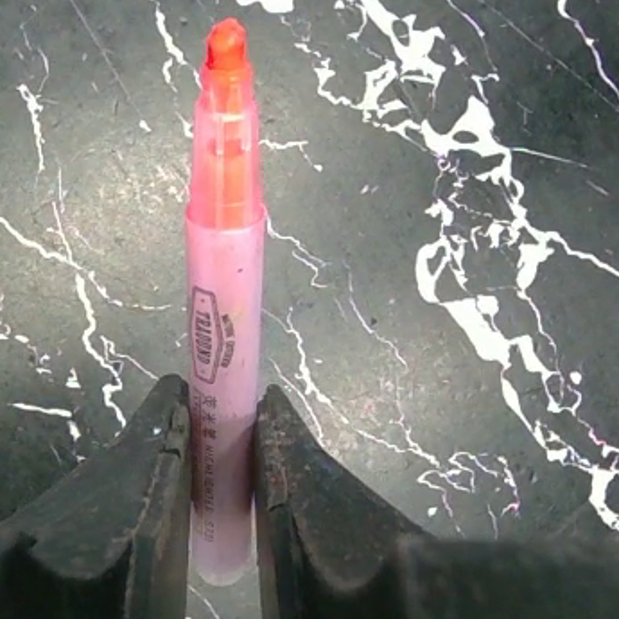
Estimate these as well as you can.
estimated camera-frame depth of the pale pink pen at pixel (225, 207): 4 inches
